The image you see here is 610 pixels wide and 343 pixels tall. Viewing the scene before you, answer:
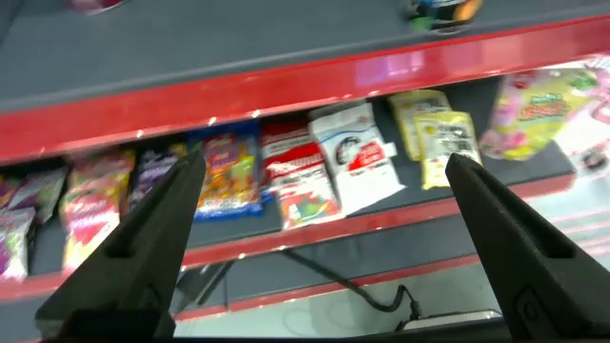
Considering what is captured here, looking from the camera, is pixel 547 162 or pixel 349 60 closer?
pixel 349 60

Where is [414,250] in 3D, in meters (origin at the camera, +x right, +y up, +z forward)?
(0.354, -0.224, 1.002)

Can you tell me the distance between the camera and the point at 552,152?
0.69 metres

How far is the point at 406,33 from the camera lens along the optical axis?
277mm

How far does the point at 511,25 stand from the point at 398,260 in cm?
82.2

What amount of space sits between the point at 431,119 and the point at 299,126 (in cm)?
30.2

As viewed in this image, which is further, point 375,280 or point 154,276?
point 375,280

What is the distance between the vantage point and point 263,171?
2.212ft

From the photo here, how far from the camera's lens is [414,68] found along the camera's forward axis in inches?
11.16

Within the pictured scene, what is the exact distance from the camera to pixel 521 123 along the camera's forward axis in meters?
0.61

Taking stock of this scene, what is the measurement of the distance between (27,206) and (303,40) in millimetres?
745

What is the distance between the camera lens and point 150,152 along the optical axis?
2.386ft

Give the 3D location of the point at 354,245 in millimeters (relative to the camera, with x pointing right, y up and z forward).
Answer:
(164, -212, 1014)

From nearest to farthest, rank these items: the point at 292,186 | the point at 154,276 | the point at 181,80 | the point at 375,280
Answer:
the point at 154,276, the point at 181,80, the point at 292,186, the point at 375,280

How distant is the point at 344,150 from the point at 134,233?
23.49 inches

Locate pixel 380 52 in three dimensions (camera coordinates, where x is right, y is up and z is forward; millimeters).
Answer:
(68, 112, 274)

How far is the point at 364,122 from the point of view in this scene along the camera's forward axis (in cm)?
68.8

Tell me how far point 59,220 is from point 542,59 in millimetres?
870

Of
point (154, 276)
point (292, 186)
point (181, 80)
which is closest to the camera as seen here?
point (154, 276)

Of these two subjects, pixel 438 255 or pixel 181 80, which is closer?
pixel 181 80

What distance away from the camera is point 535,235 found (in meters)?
0.09

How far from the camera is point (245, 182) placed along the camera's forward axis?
2.159 feet

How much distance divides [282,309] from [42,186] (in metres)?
0.72
